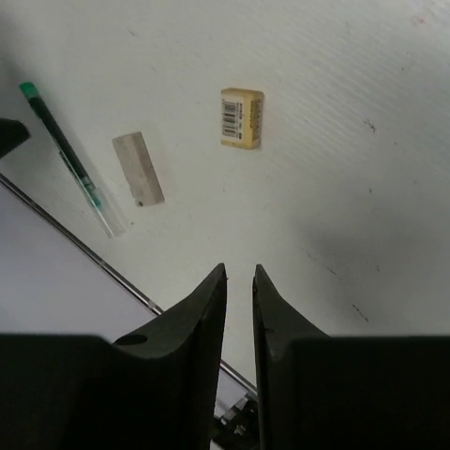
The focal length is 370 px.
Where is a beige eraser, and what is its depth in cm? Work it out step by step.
Pixel: (241, 103)
Edge pixels: (238, 146), (243, 89)
Size in the image = sqrt((243 - 238)**2 + (146 - 89)**2) = 57 px
Physical size ~ 3.2 cm
Depth = focal length * physical size / size in the image = 370 * 3.2 / 57 = 20.8 cm
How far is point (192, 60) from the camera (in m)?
0.23
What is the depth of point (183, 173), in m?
0.27
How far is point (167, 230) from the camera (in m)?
0.30
